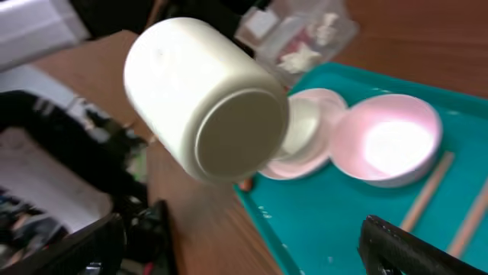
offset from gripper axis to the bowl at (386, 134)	right by 7.7 inches, down by 2.6 inches
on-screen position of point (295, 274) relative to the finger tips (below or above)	below
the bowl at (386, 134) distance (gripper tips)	12.3 inches
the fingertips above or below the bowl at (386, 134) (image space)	below
